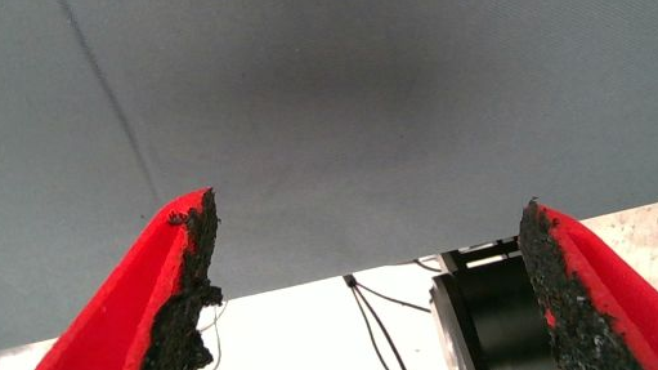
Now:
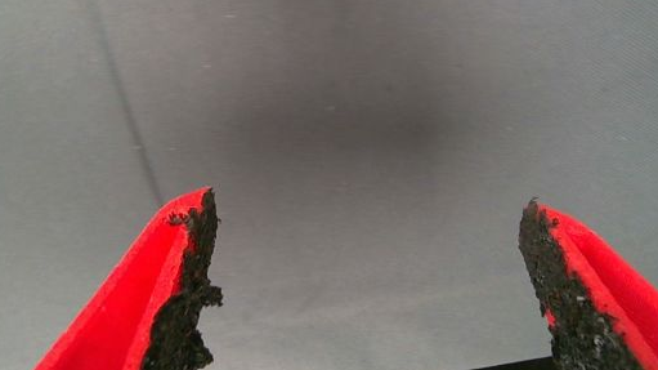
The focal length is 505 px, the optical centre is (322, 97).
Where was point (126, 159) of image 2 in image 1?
[59, 35]
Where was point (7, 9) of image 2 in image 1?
out of view
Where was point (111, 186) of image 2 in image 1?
[48, 67]
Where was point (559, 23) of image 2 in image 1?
out of view
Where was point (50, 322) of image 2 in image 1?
[12, 223]
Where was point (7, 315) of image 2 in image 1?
out of view
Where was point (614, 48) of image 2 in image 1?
out of view
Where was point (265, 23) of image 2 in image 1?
out of view
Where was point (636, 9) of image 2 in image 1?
out of view
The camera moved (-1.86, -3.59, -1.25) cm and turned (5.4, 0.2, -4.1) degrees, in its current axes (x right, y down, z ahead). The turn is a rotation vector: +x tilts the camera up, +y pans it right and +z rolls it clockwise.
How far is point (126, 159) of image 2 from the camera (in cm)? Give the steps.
Same point in image 1: (59, 35)
Lens distortion: small
With the camera's turn undone = (59, 35) rotated by (-5.4, -0.2, 4.1) degrees = (62, 64)
Parallax in y = 64 - 159 = -95 px
Pixels from centre = 64 - 97 = -33 px
Depth = (focal length * move down - pixels from centre * move ahead) / parallax = (505 * (-3.59) - (-33) * (-1.25)) / (-95) = (-1812.95 - 41.25) / (-95) = -1854.2 / (-95) = 19.5 cm
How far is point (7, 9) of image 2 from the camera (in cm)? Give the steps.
Same point in image 1: out of view, so can't triangulate
Estimated depth: about 16.7 cm
